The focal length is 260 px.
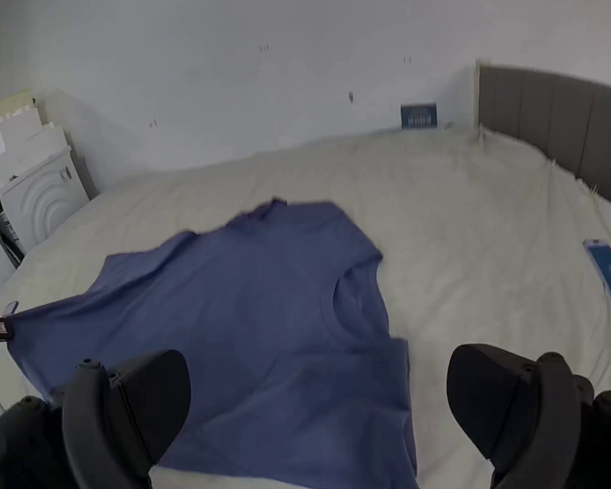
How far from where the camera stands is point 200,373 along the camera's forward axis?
0.311 meters

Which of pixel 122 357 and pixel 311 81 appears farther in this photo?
pixel 311 81

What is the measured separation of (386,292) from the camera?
1.211ft

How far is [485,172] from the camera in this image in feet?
1.850

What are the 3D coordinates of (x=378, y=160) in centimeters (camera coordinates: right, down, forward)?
(22.6, -26.0, 76.1)

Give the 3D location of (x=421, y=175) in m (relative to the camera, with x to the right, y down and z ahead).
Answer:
(0.303, -0.176, 0.620)

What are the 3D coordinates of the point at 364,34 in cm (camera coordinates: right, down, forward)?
(23.5, -87.3, 83.7)

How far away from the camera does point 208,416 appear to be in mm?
258

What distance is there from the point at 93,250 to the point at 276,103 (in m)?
0.922

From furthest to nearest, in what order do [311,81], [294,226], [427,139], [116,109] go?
1. [116,109]
2. [311,81]
3. [427,139]
4. [294,226]

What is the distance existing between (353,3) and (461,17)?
1.635ft

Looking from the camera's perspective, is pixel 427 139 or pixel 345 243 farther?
pixel 427 139

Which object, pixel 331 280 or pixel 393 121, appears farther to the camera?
pixel 393 121

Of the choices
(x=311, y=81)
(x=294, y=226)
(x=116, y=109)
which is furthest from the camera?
(x=116, y=109)

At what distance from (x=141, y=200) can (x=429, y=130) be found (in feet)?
3.945

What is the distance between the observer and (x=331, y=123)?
1086mm

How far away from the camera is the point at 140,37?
82.9 cm

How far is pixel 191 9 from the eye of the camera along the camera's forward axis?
2.533 feet

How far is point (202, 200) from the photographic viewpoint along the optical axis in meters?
0.766

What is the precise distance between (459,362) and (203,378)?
32.2cm

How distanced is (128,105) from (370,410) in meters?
1.555

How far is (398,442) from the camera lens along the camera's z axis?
187 millimetres

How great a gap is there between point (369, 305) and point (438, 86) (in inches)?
43.53
